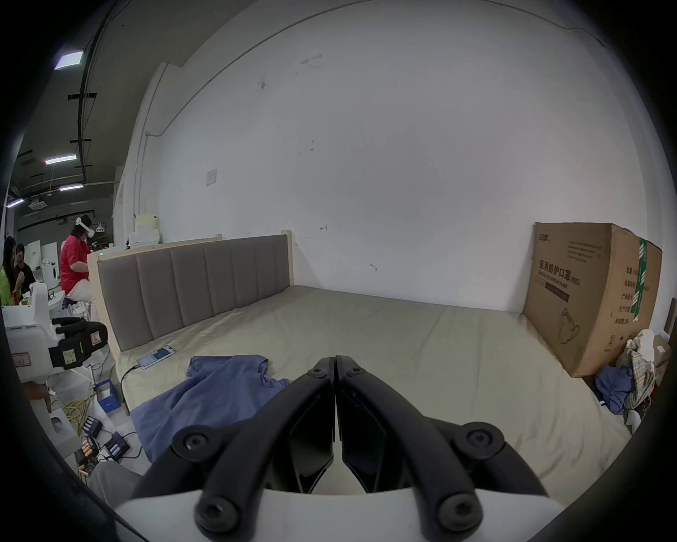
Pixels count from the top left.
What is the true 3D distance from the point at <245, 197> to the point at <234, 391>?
155.2 cm.
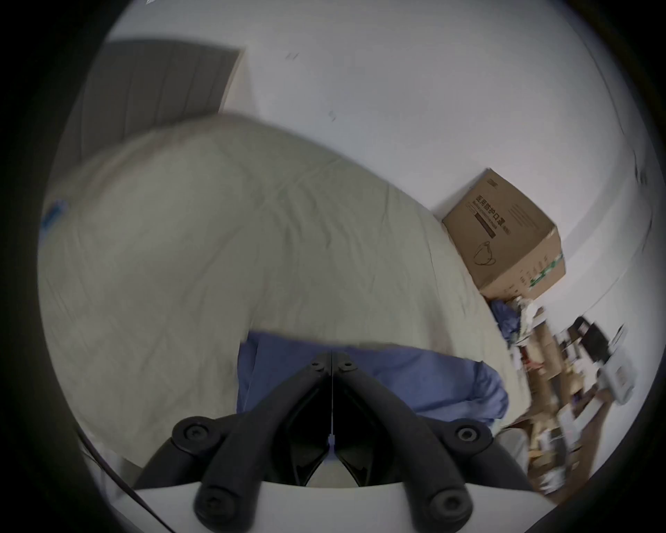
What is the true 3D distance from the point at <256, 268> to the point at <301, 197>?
24.6 cm.
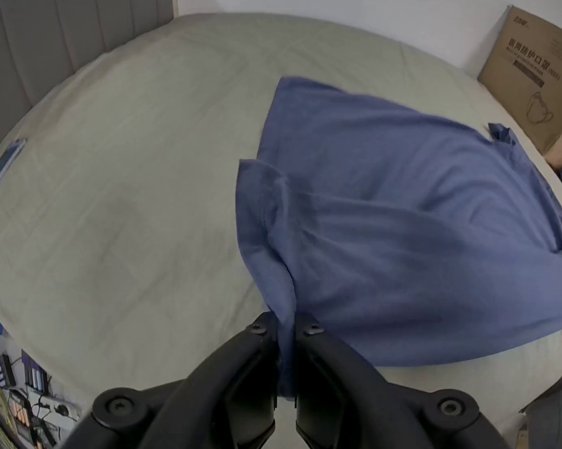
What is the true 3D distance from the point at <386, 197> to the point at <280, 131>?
12.9 cm.
